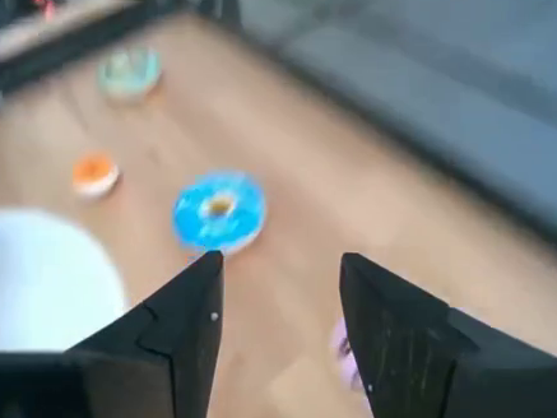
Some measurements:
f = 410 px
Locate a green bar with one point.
no green bar in view
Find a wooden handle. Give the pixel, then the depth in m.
no wooden handle in this image
